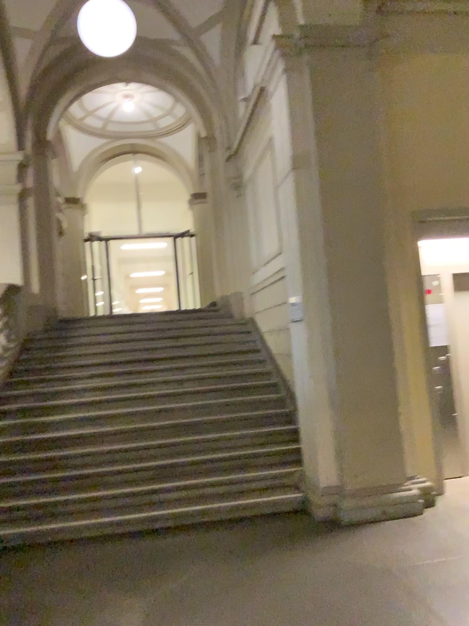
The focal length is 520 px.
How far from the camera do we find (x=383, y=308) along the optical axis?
462 centimetres

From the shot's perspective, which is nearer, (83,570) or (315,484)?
(83,570)

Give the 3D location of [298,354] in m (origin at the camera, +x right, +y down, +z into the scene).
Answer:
(0.58, 0.40, 4.80)

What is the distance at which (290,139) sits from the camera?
15.8 ft

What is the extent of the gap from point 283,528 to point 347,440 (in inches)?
35.6

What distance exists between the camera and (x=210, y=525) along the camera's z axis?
4496mm

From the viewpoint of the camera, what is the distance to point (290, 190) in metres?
4.73

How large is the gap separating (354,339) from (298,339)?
1.70 feet

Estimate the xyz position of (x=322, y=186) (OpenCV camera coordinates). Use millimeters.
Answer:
(773, -1112, 4629)

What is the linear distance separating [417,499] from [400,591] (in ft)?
4.77

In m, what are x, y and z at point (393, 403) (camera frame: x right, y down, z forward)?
(1.39, 0.81, 4.58)

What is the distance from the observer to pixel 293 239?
4.71m

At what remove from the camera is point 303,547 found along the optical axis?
3889mm

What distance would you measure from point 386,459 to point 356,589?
4.97 feet

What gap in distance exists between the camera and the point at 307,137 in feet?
15.4

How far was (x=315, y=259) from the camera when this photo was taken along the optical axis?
460 cm

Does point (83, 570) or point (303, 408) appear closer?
point (83, 570)

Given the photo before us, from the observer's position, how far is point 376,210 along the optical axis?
469 cm

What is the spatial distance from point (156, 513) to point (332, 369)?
2.01 m

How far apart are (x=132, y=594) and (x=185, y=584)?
1.14 ft
